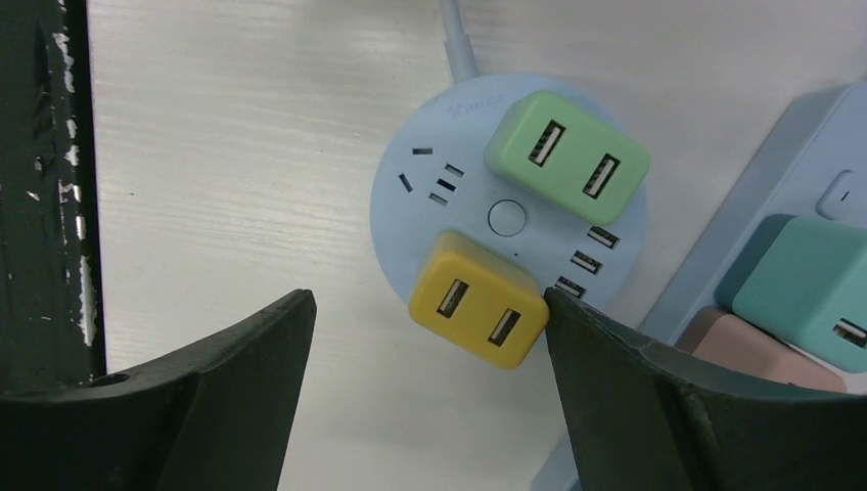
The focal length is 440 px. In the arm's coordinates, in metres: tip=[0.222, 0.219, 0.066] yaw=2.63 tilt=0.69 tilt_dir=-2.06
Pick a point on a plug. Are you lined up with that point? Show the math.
Plug: at (558, 152)
Going straight down, the gripper lands at: (426, 296)
Gap right in the picture ≈ 0.038 m
Gap up in the picture ≈ 0.047 m
Picture right, in the arm's axes = (cos(yaw), sin(yaw)) = (cos(2.63), sin(2.63)) = (-0.872, 0.490)
Picture up, in the arm's axes = (-sin(yaw), cos(yaw)) = (-0.490, -0.872)
Move = gap right · picture right + gap up · picture up = 0.038 · (-0.872, 0.490) + 0.047 · (-0.490, -0.872) = (-0.056, -0.022) m
Goal = tip + move = (0.222, 0.219) + (-0.056, -0.022) = (0.166, 0.197) m
Distance to move = √((-0.056)² + (-0.022)²) = 0.060 m
Lined up (within 0.02 m)? 0.060 ≥ 0.02, so no
